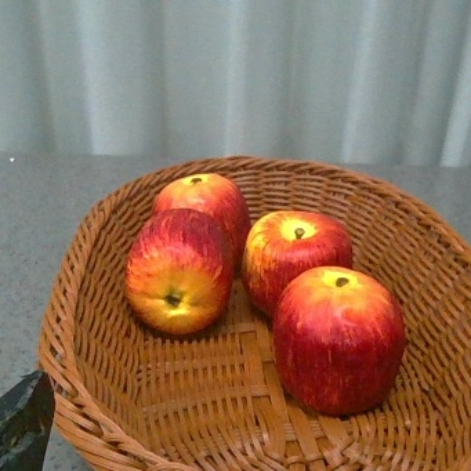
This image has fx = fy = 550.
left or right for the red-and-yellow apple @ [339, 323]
right
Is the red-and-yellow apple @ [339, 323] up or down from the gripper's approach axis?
down
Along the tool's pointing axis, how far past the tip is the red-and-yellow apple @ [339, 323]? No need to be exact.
13 centimeters
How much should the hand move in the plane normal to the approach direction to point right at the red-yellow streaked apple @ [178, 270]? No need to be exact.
left by 3 centimeters, down by 9 centimeters
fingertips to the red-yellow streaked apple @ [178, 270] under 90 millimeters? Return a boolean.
false
